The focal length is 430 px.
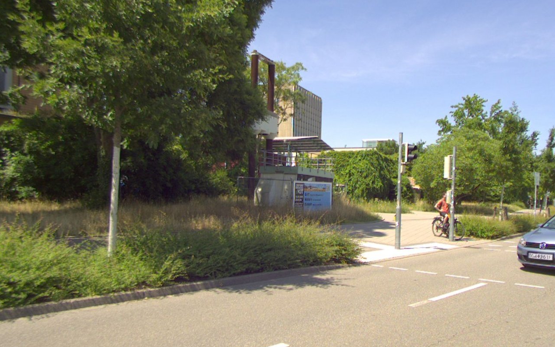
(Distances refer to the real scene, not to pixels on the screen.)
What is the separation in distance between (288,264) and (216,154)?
8627 mm

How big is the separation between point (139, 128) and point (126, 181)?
53.8ft

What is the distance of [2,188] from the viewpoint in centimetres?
2268

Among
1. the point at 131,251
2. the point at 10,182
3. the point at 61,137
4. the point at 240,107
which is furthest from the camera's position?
the point at 10,182

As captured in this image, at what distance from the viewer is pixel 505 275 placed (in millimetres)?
8552

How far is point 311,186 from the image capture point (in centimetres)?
2328

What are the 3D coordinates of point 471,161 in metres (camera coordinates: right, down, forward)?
(17.38, -1.03, 37.59)

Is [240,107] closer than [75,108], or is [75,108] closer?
[75,108]

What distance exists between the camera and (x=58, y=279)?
6205mm

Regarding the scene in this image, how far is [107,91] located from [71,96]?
1.95 ft

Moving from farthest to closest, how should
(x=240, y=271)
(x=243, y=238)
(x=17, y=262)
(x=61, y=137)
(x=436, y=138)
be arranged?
1. (x=436, y=138)
2. (x=61, y=137)
3. (x=243, y=238)
4. (x=240, y=271)
5. (x=17, y=262)

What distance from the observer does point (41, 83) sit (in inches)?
286

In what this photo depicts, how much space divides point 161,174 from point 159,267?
58.1ft

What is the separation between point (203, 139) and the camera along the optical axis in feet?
52.0

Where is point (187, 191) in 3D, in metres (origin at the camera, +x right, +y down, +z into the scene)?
(-6.19, 1.23, 30.25)

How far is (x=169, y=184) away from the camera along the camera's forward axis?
85.4ft

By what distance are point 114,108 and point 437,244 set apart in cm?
1122

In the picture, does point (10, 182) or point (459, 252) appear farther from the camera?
point (10, 182)

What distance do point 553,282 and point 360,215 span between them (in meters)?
15.5

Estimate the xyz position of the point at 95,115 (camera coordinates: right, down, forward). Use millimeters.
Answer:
(-2936, -887, 7297)

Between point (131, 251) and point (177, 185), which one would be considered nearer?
point (131, 251)

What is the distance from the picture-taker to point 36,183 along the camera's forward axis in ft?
78.1

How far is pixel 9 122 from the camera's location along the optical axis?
2460 cm
